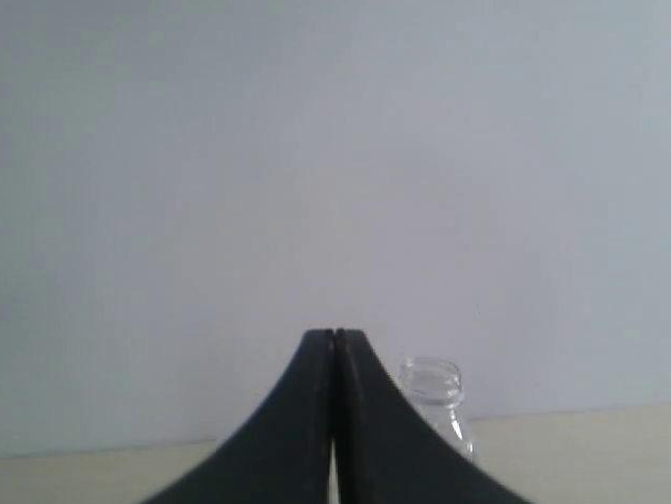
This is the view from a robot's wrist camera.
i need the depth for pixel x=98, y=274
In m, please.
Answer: 0.607 m from the camera.
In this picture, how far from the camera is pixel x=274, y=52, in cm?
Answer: Roughly 54.6 cm.
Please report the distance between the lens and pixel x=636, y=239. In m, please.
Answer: Close to 0.719 m.
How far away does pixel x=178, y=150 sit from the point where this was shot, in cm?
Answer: It's 57.1 cm away.
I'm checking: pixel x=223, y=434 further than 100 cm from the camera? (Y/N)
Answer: N
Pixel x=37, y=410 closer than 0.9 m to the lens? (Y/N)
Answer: Y
